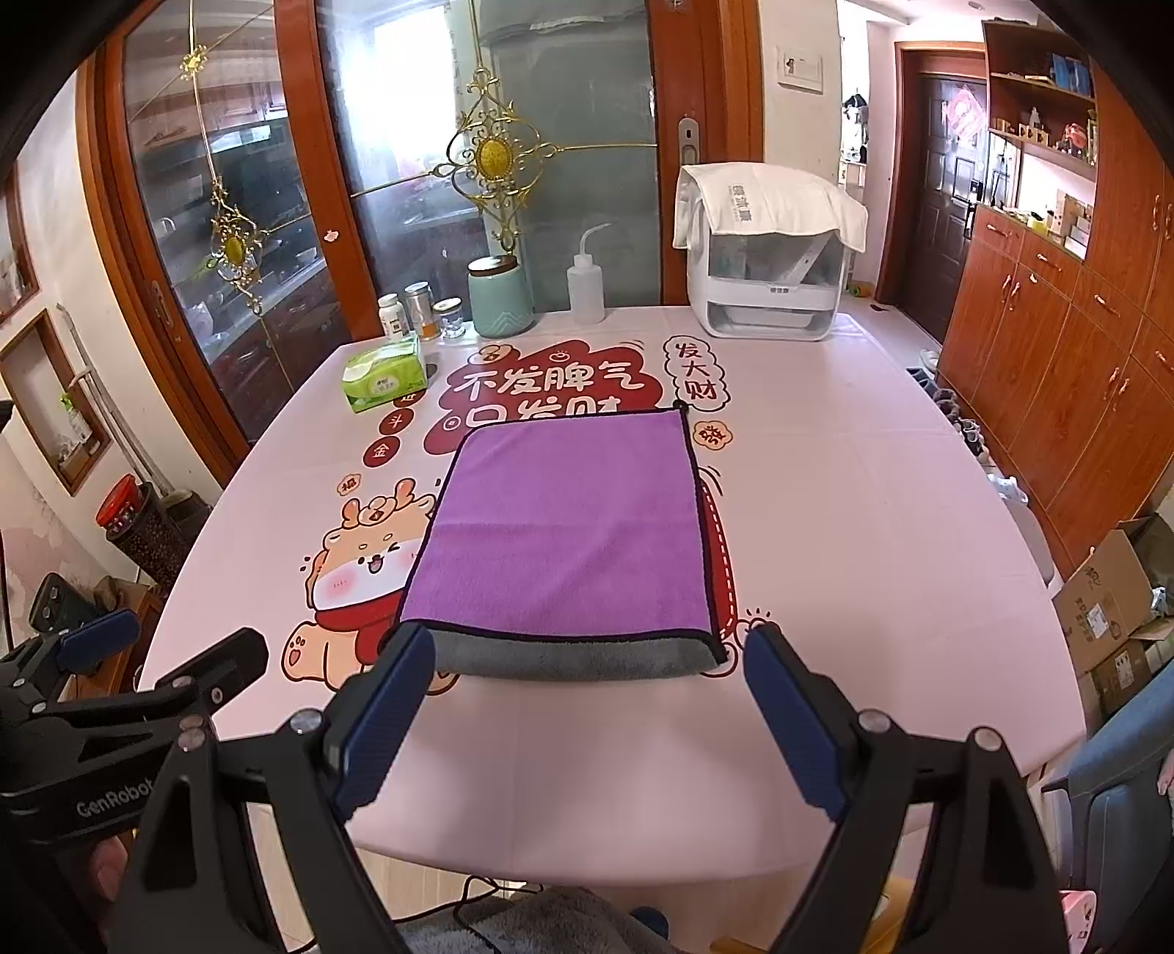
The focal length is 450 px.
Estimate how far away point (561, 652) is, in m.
0.357
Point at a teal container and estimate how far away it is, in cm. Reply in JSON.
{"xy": [499, 293], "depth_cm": 71.0}
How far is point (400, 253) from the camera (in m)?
0.763
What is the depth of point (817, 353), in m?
0.672
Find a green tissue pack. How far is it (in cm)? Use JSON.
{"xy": [385, 372], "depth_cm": 62.7}
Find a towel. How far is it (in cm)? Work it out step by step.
Pixel: (564, 561)
Edges: (415, 565), (706, 538)
Apparent size = √((706 − 415)² + (565 − 538)²) = 292 px
Actual size ≈ 29.4 cm
Distance = focal length × actual size / apparent size = 450 × 29.4 / 292 = 45.3 cm
